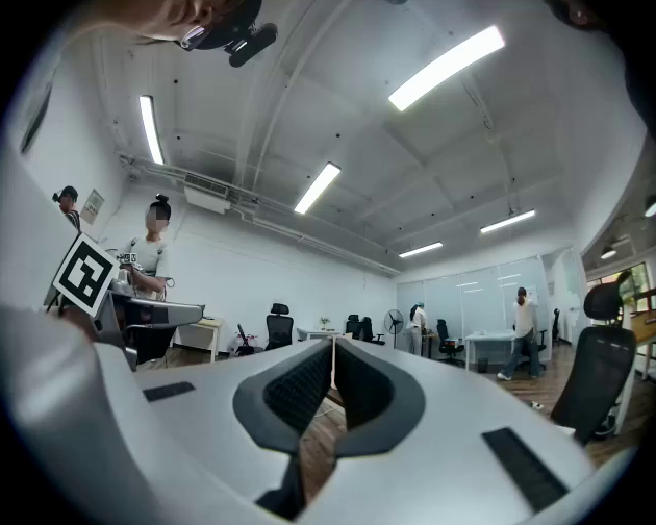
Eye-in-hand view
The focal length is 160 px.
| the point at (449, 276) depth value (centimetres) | 383.5 |
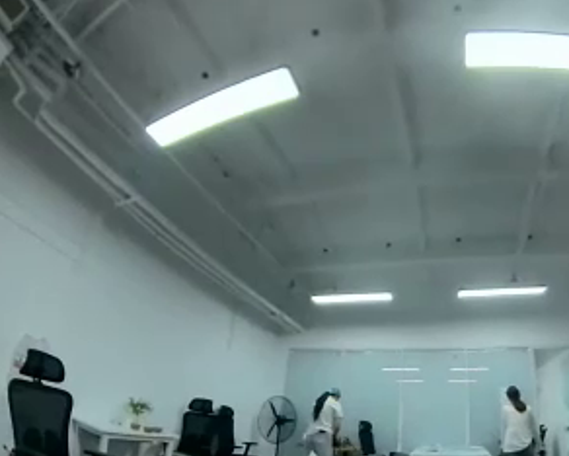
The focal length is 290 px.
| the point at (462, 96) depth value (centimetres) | 239.2 |
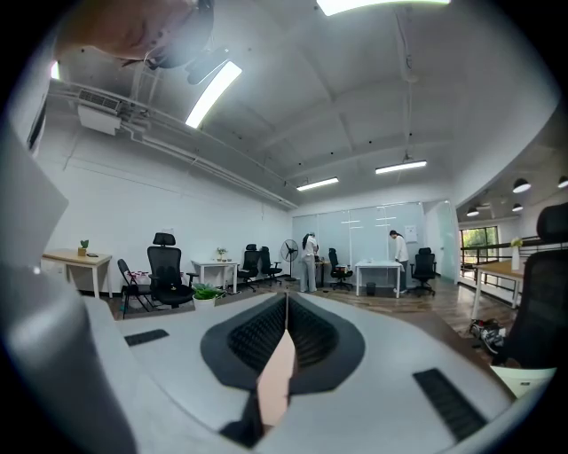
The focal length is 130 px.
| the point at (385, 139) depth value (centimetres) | 259.0 |
